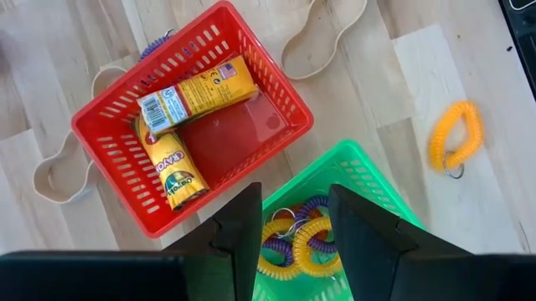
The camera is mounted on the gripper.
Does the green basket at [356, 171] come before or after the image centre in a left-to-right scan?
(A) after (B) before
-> A
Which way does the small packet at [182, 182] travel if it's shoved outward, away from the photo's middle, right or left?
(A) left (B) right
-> A
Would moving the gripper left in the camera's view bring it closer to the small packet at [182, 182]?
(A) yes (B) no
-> A
